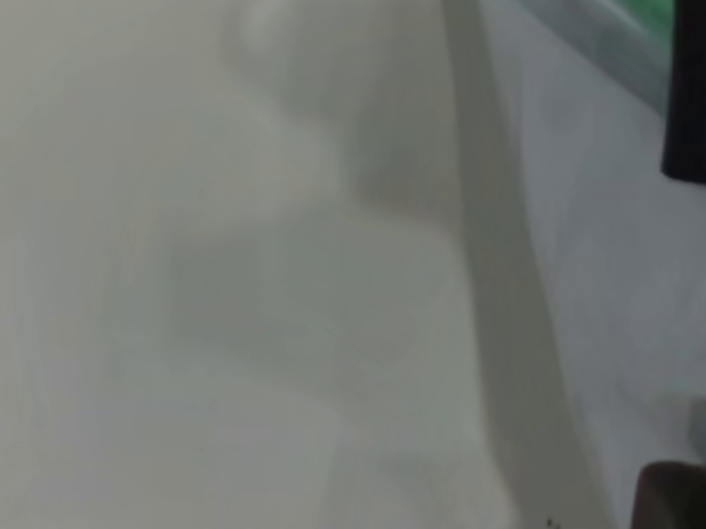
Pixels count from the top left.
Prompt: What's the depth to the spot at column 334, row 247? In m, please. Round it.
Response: Depth: 0.27 m.

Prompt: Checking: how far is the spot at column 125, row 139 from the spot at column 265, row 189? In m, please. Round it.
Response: Approximately 0.04 m.

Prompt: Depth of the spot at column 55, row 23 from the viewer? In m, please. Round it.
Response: 0.29 m.

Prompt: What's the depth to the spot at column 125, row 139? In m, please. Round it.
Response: It's 0.28 m away.

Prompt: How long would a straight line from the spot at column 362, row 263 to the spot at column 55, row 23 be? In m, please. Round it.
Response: Just about 0.11 m.

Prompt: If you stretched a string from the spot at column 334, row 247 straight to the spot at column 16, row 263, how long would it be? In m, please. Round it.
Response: That's roughly 0.08 m.

